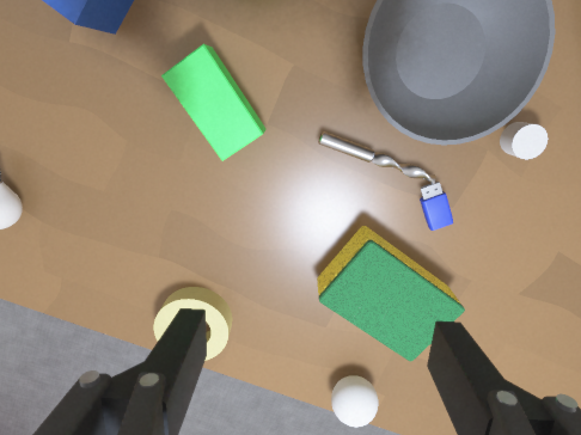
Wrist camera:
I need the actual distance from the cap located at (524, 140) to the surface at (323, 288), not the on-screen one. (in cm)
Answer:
About 17.1 centimetres.
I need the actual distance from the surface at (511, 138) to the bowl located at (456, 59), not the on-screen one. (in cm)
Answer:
About 6.5 centimetres.
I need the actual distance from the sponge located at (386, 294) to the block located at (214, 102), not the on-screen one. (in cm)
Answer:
About 17.7 centimetres.
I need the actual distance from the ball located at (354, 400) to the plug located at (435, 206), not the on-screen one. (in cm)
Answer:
About 16.9 centimetres.
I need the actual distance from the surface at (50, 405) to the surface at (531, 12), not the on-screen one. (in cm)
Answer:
About 170.6 centimetres.
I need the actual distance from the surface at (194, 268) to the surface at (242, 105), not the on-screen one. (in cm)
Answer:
About 13.9 centimetres.
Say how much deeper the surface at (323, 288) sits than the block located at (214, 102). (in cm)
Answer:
It's 4.4 centimetres farther away.
